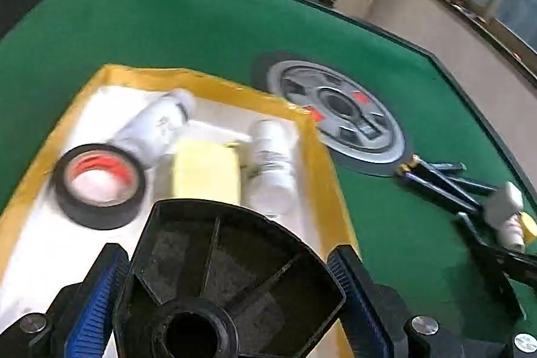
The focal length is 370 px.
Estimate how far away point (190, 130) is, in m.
0.29
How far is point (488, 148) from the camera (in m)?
0.56
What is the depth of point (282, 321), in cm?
9.5
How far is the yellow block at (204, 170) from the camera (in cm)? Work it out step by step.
Physical size ≈ 5.0 cm
Endpoints: (170, 166), (240, 175)
Apparent size = √((240 - 170)² + (175 - 166)²) = 71 px
Distance = focal length · physical size / apparent size = 370 · 5.0 / 71 = 26.1 cm
